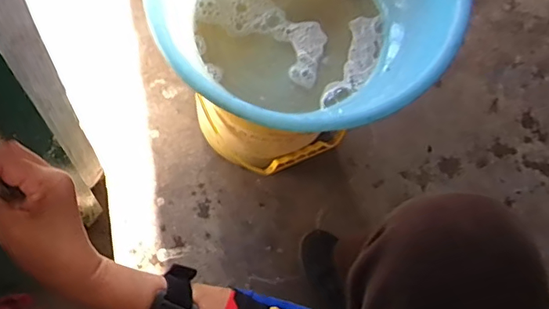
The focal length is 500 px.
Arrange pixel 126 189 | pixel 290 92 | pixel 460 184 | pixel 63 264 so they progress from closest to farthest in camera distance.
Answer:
pixel 63 264 → pixel 290 92 → pixel 126 189 → pixel 460 184

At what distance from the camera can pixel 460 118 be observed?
0.988 meters

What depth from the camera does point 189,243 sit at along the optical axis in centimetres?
83.2

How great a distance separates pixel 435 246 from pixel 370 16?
1.237 ft

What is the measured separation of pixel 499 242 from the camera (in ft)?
1.419

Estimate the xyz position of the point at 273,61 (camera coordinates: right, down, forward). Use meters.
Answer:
(-0.005, -0.117, 0.663)

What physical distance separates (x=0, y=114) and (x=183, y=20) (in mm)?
309

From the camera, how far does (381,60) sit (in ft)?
2.225

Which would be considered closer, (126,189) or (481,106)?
(126,189)

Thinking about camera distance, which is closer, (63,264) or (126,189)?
(63,264)

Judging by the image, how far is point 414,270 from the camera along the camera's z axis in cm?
43.2

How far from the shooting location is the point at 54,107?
54.9cm

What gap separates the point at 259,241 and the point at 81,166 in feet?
1.062

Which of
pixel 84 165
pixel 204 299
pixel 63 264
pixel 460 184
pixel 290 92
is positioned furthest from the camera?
pixel 460 184

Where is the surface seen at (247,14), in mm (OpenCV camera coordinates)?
(-38, -179, 672)

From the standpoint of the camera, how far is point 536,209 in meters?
0.960

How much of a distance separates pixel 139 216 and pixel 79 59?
1.116 ft

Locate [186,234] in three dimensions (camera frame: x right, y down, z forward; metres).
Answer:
(-0.149, 0.136, 0.838)

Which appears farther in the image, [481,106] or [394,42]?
[481,106]

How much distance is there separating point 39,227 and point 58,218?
0.57 inches

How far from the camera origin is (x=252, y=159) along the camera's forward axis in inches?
32.06

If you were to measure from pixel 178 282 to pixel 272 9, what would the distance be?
1.388ft

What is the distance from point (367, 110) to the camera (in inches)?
21.56
